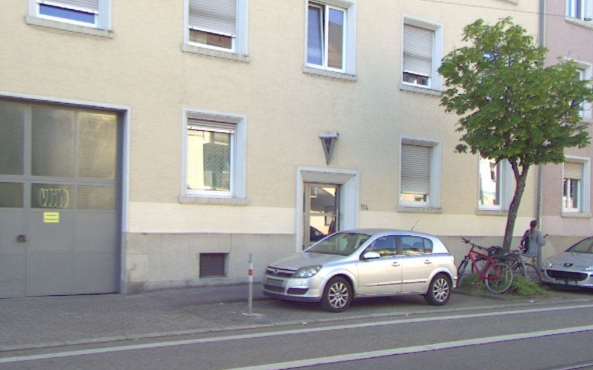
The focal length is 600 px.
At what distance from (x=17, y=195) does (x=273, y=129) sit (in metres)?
6.09

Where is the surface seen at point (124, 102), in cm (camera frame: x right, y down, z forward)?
(-354, -164, 1206)

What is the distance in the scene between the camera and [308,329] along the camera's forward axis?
28.3 ft

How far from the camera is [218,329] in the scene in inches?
336

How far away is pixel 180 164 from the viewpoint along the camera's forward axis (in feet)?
42.2

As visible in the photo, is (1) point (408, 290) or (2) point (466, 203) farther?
(2) point (466, 203)

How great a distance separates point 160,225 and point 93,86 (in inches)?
121

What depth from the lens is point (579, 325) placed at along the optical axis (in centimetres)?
967

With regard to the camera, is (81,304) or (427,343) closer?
(427,343)

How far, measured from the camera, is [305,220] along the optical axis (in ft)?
50.2

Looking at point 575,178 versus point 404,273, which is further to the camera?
point 575,178

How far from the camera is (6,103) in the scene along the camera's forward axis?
1089 cm

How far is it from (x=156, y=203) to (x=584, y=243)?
11.5 m

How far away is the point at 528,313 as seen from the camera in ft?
36.2

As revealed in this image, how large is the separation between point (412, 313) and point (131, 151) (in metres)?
6.26

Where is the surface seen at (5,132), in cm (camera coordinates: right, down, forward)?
(-554, -99, 1085)

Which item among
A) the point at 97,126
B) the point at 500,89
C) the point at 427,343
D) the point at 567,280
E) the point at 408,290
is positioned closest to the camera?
the point at 427,343

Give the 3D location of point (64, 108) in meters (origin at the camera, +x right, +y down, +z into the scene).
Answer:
(-4.64, -1.49, 11.61)

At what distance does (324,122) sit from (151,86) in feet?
15.5

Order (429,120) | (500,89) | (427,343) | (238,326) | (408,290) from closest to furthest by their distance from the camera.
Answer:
(427,343)
(238,326)
(408,290)
(500,89)
(429,120)

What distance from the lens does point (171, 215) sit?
1267 cm

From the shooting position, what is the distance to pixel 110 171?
1288 cm

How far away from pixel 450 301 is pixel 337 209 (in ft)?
14.1
